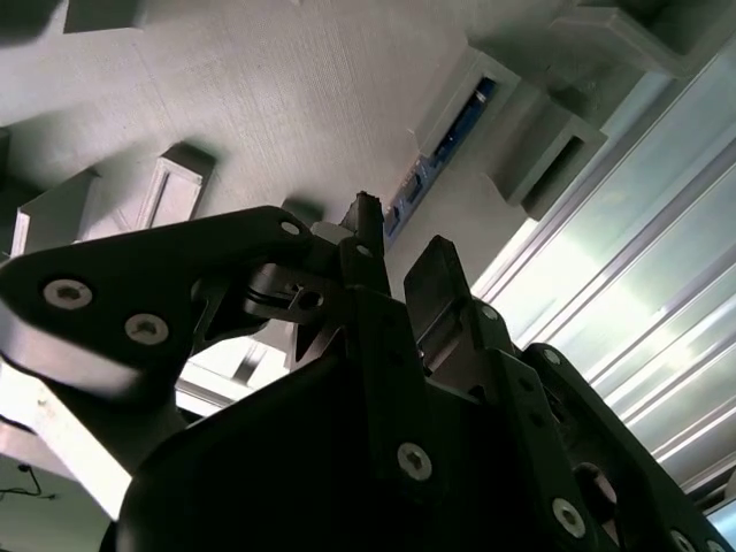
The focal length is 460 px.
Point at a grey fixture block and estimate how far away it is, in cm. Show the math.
Position in the image: (182, 171)
Endpoints: (151, 182), (198, 201)
Size in pixels = √((198 - 151)² + (201 - 182)²) = 51 px
True size ≈ 1.8 cm
Distance = focal length · true size / size in pixels = 460 · 1.8 / 51 = 16.2 cm
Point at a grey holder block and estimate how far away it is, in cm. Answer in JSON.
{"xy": [50, 221], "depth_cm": 16.3}
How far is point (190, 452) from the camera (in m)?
0.060
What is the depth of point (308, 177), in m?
0.179
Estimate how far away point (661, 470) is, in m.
0.095
